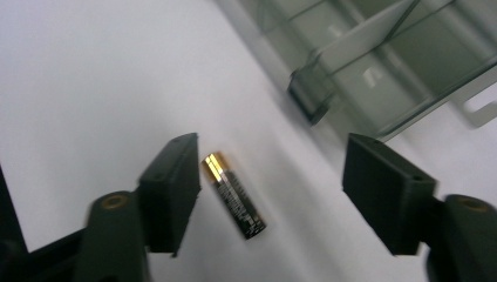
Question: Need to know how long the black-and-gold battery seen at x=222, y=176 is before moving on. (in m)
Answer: Looks like 0.052 metres.

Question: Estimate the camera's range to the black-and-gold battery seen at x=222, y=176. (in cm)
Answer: It's about 14.9 centimetres away.

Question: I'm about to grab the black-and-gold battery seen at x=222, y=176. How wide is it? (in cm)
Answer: About 1.3 centimetres.

